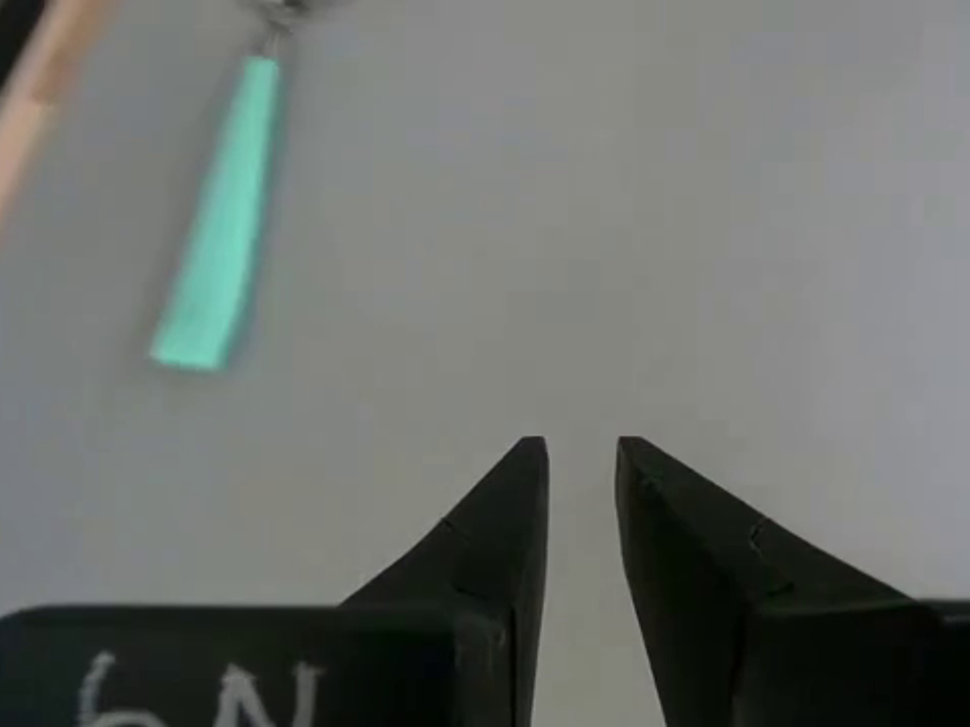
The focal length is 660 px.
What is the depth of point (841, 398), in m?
0.200
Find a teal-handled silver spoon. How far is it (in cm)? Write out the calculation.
Position in the image: (197, 334)
Endpoints: (206, 174), (268, 192)
Span in the image = sqrt((268 - 206)**2 + (192 - 174)**2) = 65 px
Physical span ~ 2.0 cm
Distance from the camera = focal length * physical span / span in the image = 660 * 2.0 / 65 = 20.3 cm
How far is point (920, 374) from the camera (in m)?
0.203
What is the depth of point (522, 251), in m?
0.213
